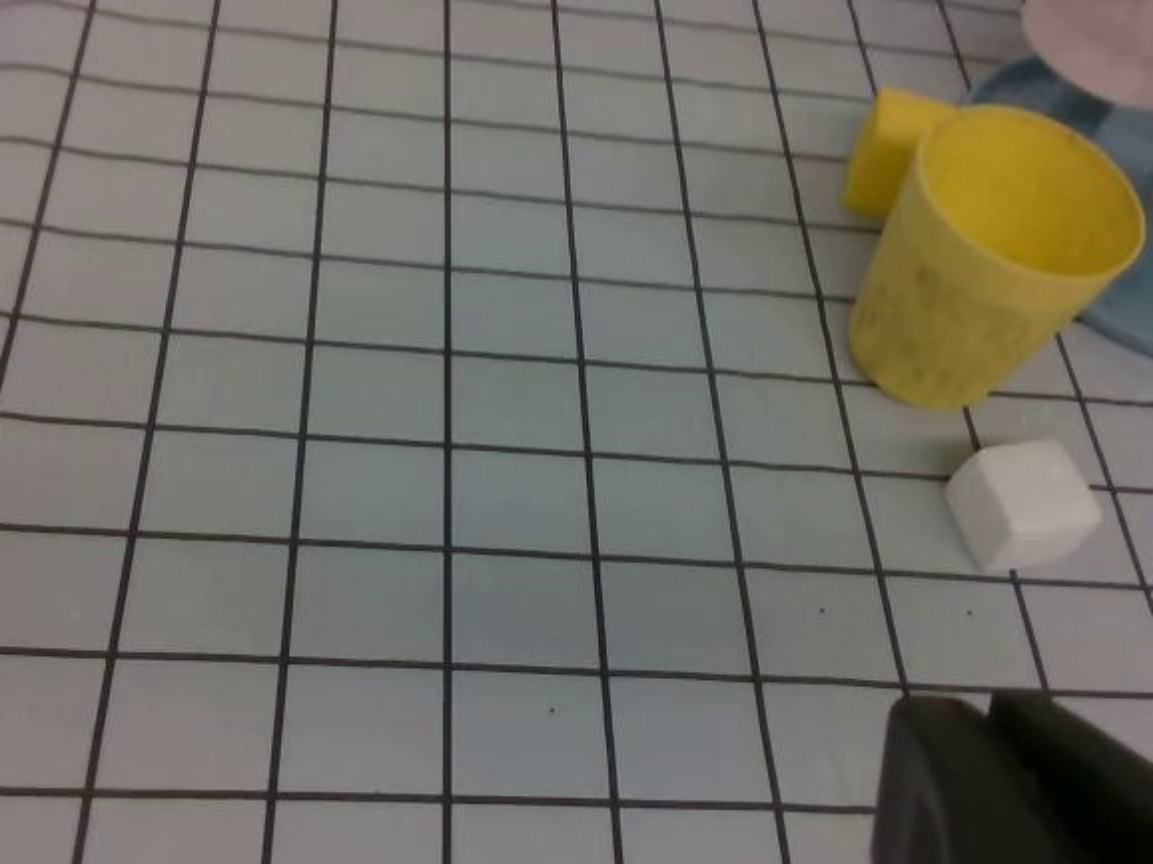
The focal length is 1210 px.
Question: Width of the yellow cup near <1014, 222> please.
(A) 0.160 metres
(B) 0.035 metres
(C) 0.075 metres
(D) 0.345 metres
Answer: (C)

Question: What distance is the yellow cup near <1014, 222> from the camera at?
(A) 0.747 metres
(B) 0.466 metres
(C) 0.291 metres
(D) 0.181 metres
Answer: (B)

